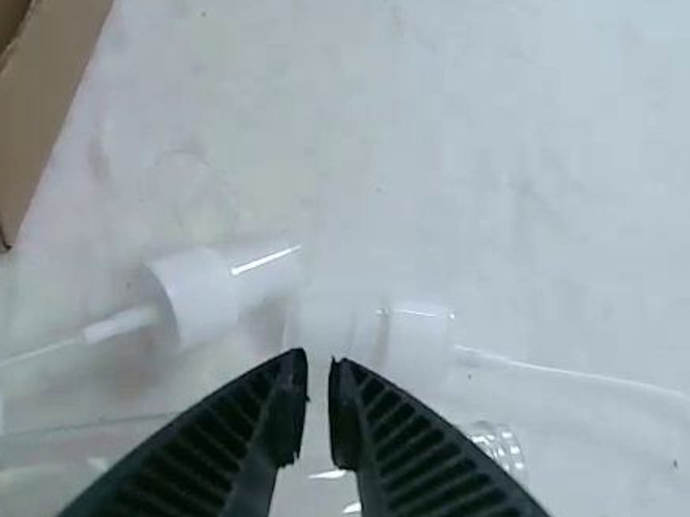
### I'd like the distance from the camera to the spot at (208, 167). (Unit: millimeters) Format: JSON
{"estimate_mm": 234}

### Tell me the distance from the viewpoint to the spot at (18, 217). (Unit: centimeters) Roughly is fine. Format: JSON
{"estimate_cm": 21}

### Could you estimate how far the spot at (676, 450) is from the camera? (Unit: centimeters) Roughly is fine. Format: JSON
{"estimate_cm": 22}

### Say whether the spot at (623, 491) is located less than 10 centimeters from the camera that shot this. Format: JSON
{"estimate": false}

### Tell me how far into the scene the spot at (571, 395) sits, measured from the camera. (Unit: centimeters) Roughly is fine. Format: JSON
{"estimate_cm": 22}

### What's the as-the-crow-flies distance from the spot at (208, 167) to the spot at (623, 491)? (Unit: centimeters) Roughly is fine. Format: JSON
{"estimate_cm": 16}

